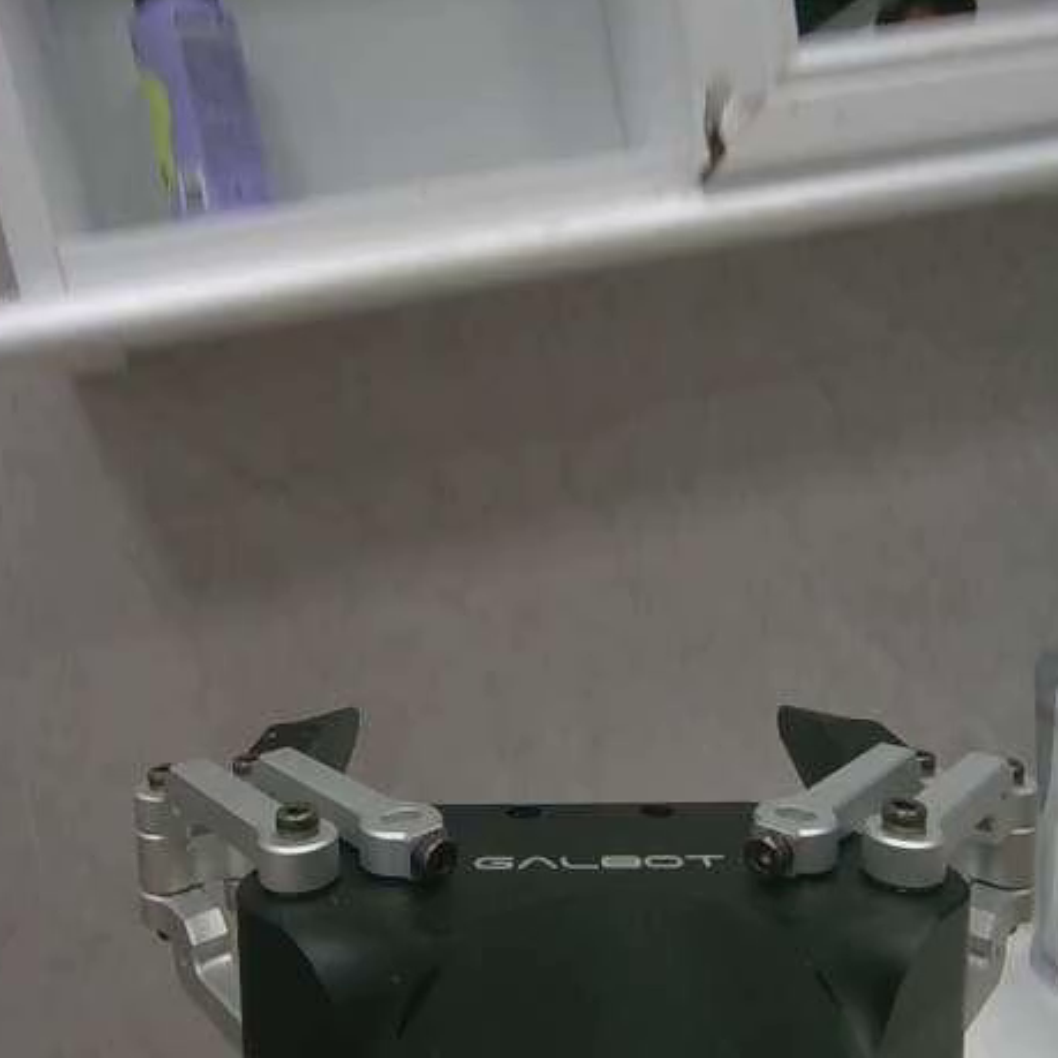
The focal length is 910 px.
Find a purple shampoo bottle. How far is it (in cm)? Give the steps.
Position in the image: (197, 100)
Edge pixels: (146, 89), (243, 67)
Size in the image = √((243 - 146)² + (89 - 67)²) = 99 px
Physical size ≈ 4.0 cm
Distance from the camera = focal length · physical size / size in the image = 910 · 4.0 / 99 = 36.8 cm
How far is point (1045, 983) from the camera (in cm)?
51.7
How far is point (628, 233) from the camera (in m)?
0.370
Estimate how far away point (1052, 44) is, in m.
0.388
